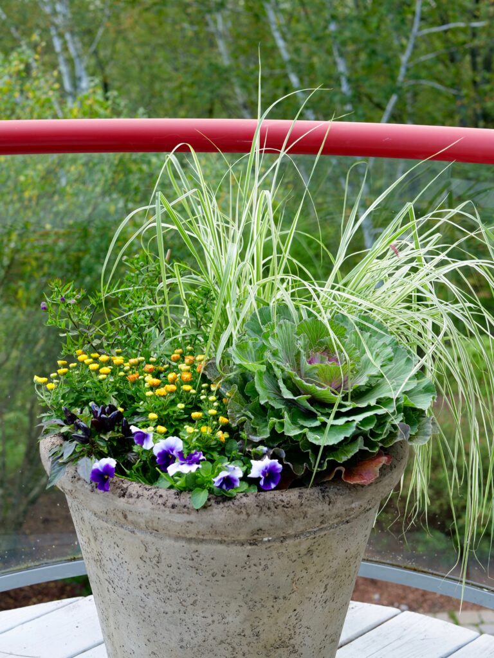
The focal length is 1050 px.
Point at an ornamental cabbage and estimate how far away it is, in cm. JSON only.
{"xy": [326, 389], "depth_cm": 125.5}
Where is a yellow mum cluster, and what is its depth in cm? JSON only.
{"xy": [157, 385], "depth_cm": 135.0}
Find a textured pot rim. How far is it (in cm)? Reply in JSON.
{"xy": [229, 510], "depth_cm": 121.1}
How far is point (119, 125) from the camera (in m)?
1.770
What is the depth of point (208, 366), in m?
1.381
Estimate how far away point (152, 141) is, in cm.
177.1
